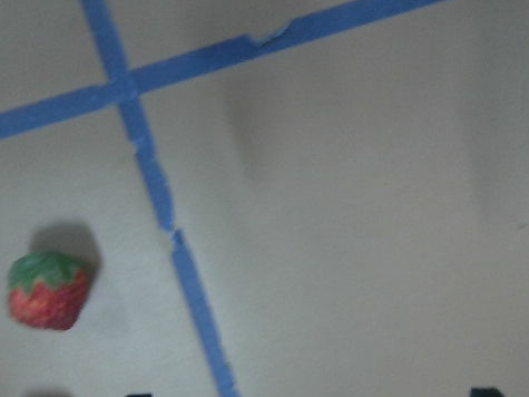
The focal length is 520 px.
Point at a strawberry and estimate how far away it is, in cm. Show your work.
Pixel: (48, 281)
Edges: (47, 328), (50, 252)
Size in pixels = √((50 - 47)² + (328 - 252)²) = 76 px
Real size ≈ 3.0 cm
Depth = focal length × real size / size in pixels = 520 × 3.0 / 76 = 20.5 cm
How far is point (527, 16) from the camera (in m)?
0.206
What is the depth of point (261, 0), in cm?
20.0
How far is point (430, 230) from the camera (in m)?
0.232
